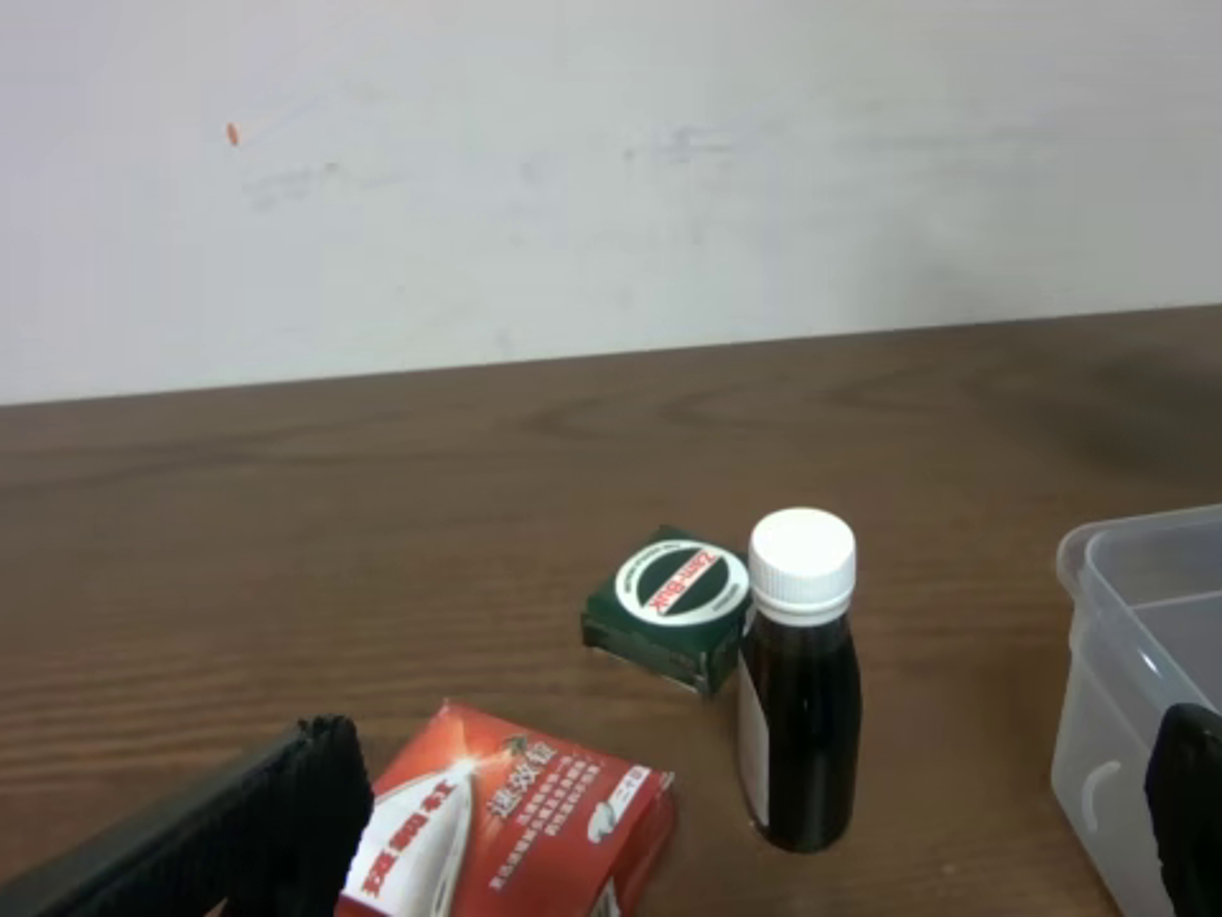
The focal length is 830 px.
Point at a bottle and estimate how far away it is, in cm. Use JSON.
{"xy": [795, 661], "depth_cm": 23.4}
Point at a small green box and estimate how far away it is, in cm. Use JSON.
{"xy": [665, 612], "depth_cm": 33.4}
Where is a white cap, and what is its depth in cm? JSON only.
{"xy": [800, 551], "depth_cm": 22.6}
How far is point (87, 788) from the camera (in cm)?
29.9
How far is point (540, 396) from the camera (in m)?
0.56
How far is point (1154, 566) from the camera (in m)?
0.26
